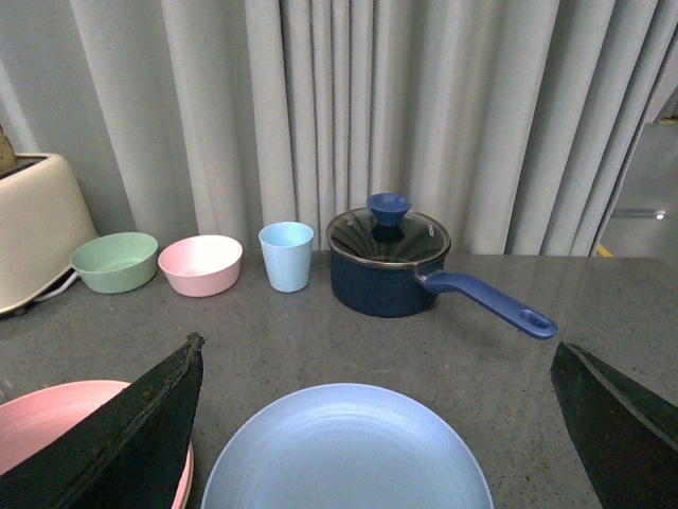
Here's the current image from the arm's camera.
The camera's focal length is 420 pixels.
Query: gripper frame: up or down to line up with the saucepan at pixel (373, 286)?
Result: Down.
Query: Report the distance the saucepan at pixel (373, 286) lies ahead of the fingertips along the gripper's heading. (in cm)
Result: 36.9 centimetres.
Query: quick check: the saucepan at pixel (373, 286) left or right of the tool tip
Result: Right.
